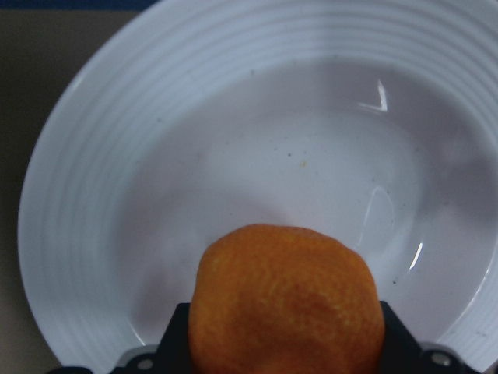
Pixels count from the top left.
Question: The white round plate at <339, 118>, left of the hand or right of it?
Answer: Right

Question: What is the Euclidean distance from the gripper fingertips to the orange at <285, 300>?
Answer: 1.6 inches

